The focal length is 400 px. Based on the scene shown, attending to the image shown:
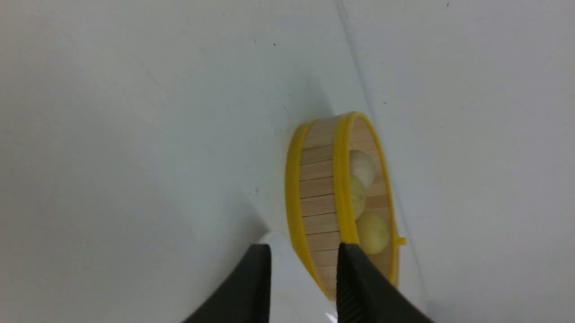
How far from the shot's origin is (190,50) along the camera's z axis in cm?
29.9

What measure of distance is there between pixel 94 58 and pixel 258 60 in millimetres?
217

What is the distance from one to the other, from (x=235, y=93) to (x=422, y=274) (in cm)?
89.8

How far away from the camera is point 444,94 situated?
0.820 m

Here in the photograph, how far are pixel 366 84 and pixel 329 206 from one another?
1.705ft

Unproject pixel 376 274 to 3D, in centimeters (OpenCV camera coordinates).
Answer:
(2.0, 2.5, 9.3)

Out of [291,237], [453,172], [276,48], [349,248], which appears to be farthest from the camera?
[453,172]

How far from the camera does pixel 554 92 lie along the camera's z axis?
2.489ft

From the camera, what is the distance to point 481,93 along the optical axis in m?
0.799

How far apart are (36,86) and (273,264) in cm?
23.4

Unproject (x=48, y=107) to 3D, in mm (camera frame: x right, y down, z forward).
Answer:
(-108, -27, 183)

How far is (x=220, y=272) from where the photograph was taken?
0.284 m

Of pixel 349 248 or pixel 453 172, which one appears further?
pixel 453 172

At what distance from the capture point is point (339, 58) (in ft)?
2.403

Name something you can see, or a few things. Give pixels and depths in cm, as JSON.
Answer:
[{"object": "steamer", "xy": [319, 179], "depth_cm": 40.3}]

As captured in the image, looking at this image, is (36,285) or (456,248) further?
(456,248)

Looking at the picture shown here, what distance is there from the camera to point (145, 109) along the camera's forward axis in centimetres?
24.2

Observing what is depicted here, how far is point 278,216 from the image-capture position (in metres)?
0.390
